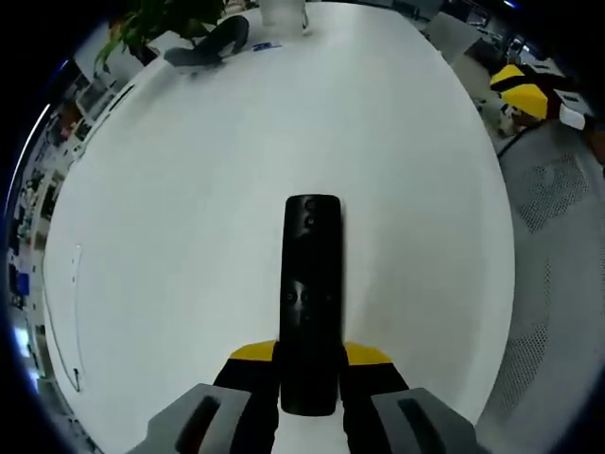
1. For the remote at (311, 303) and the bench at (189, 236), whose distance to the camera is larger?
the bench
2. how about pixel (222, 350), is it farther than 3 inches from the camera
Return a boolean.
true
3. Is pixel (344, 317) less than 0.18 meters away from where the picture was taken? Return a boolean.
true
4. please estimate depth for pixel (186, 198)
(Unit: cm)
around 15.5 centimeters
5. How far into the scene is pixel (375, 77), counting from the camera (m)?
around 0.189 meters
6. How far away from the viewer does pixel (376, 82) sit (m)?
around 0.185 meters
